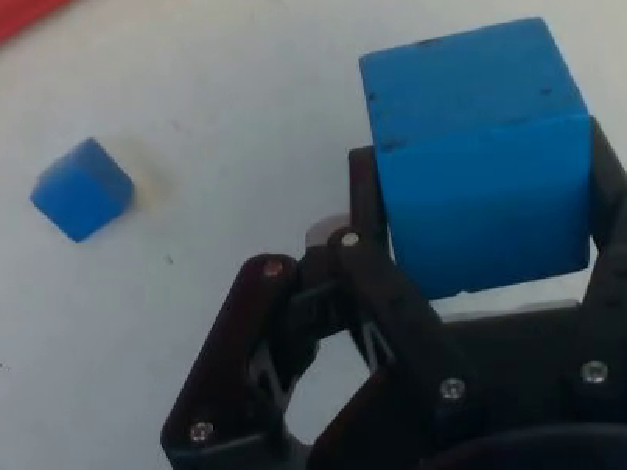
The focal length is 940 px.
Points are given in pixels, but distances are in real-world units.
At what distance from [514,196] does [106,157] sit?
0.269 m

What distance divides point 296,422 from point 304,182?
0.465 ft

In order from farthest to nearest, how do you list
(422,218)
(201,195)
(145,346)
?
(145,346)
(201,195)
(422,218)

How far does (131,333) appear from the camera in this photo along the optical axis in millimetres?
487

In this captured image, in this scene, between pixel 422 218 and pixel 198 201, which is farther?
pixel 198 201

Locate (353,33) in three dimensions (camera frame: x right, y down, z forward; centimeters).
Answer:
(1.7, -8.5, 41.0)

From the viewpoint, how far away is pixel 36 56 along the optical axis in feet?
1.382

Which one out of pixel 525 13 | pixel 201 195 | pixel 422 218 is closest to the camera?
pixel 422 218

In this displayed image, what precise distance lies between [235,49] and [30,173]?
0.376 feet

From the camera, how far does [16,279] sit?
0.475 meters

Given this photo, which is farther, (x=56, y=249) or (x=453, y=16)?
(x=56, y=249)

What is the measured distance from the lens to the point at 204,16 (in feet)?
1.345

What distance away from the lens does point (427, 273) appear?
0.700 ft

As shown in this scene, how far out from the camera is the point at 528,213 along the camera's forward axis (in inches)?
8.02

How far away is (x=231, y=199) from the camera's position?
449mm

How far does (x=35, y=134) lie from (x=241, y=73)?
0.326 ft

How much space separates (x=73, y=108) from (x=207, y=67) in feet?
0.209

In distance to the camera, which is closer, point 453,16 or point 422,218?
point 422,218

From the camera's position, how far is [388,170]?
0.650 ft

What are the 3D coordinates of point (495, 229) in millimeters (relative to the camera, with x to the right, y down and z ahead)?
(40, -1, 206)

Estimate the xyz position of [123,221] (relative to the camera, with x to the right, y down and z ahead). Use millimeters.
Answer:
(-90, -6, 457)

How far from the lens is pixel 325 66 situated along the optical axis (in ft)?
1.370

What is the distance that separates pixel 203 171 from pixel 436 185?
0.839 feet
